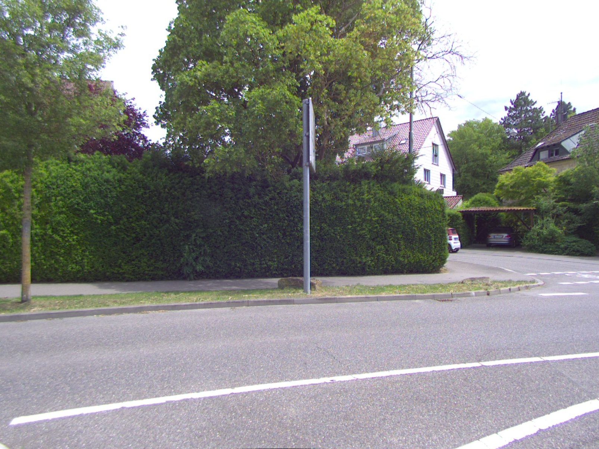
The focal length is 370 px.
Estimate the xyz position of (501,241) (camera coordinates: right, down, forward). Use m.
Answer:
(14.20, 1.15, 26.61)

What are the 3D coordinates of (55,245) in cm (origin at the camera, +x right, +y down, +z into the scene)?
(-719, 60, 1052)

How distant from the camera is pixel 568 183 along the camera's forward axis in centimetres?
2437

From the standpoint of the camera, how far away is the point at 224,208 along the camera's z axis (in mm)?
11734

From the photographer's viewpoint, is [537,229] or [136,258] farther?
[537,229]

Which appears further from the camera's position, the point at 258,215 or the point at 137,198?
the point at 258,215

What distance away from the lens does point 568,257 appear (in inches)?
791

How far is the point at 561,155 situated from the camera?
99.3 feet

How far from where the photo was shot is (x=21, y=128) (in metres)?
6.85

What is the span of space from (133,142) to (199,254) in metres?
4.79

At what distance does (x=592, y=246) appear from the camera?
23760 millimetres

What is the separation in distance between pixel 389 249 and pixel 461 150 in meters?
47.1

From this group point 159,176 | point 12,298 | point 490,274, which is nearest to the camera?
point 12,298

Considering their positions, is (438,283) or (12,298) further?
(438,283)

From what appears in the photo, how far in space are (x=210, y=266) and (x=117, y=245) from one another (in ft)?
9.40

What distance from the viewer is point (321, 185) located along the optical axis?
12.9m

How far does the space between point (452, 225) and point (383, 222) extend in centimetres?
1518

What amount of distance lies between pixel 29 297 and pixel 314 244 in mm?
8067

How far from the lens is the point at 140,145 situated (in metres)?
13.2

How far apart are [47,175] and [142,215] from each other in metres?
2.90

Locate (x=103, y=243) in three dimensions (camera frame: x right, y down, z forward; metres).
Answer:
(-5.91, 0.54, 10.86)

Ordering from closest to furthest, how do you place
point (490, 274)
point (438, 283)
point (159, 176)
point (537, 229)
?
1. point (438, 283)
2. point (159, 176)
3. point (490, 274)
4. point (537, 229)

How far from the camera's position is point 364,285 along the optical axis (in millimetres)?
10155
